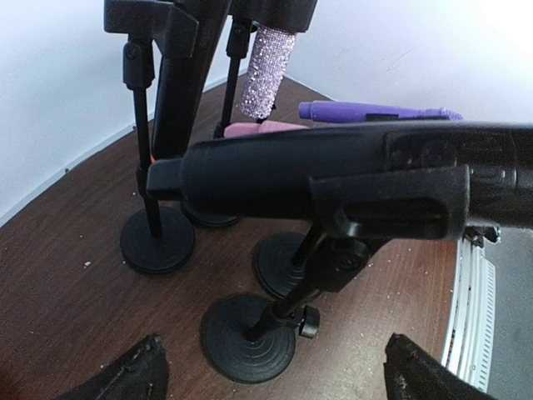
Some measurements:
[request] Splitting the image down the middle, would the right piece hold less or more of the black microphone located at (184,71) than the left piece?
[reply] Less
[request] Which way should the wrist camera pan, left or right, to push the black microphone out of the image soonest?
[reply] Right
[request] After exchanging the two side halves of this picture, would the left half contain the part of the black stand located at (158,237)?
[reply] No
